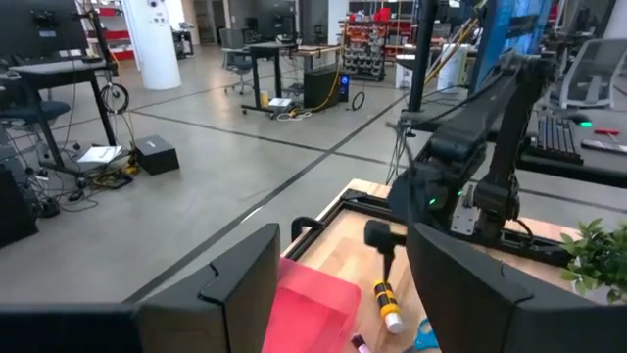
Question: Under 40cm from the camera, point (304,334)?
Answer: no

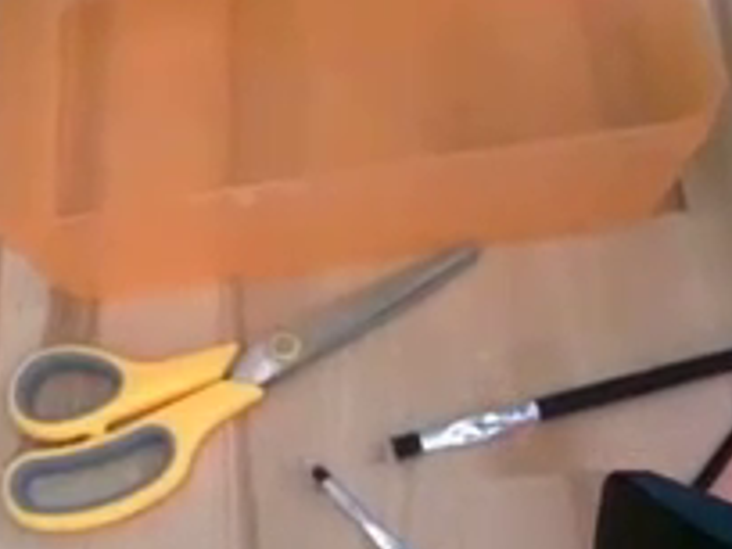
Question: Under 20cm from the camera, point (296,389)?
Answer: no

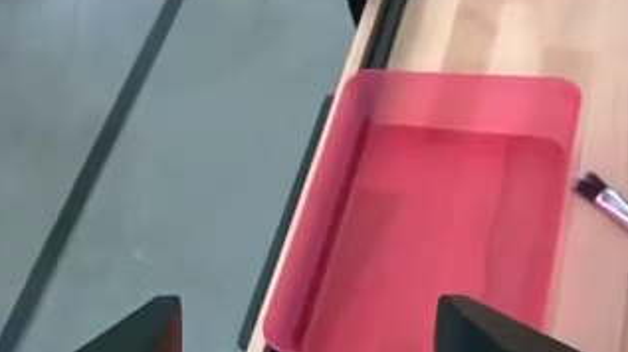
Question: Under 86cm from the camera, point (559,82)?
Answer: yes

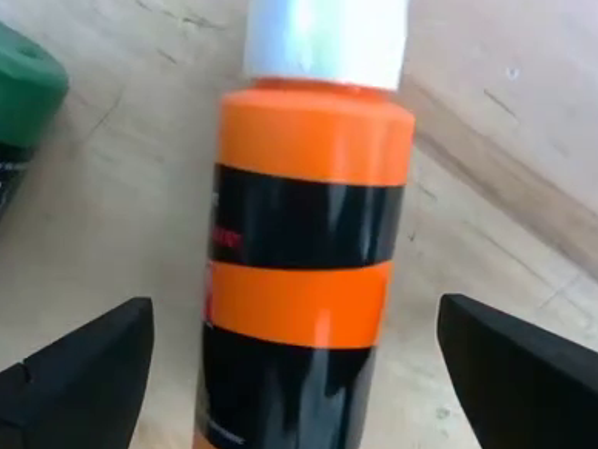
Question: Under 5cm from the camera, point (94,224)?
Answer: no

